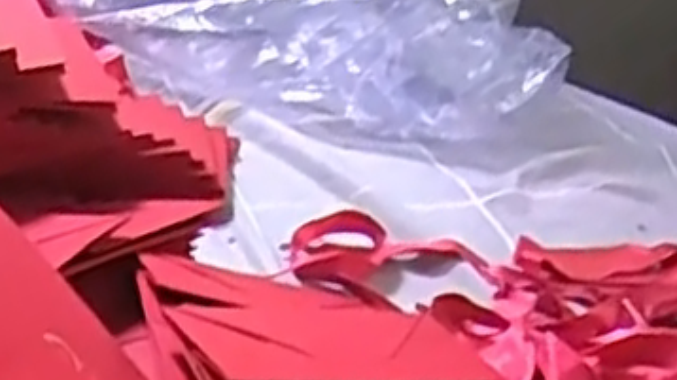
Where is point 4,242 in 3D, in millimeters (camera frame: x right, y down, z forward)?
(-135, 22, 480)

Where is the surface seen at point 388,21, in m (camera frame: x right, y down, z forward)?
(0.039, -0.133, 0.952)

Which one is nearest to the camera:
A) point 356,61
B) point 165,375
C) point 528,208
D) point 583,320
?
point 165,375

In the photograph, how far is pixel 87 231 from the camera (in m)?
0.620

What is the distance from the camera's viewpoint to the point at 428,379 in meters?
0.524

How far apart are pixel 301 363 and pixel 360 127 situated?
0.459 m

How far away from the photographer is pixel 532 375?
57.7 centimetres

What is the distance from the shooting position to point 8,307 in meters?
0.431

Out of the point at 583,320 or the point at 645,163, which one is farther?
the point at 645,163

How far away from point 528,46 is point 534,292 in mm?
280

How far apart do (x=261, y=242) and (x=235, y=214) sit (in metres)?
0.041

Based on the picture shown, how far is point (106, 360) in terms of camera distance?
48.7cm

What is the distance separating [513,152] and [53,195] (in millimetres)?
351

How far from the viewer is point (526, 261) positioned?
2.360 ft

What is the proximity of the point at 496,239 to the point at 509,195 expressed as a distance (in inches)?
2.31

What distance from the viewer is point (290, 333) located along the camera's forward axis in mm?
531

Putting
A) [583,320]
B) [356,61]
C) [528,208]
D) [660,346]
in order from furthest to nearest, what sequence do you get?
[356,61] > [528,208] > [583,320] > [660,346]

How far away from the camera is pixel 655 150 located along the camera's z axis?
93.1 centimetres

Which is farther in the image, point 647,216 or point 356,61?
point 356,61

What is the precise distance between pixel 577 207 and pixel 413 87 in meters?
0.176

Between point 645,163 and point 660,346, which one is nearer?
point 660,346

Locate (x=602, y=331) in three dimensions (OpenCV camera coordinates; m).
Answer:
(0.143, 0.077, 0.665)

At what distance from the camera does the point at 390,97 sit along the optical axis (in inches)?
37.13
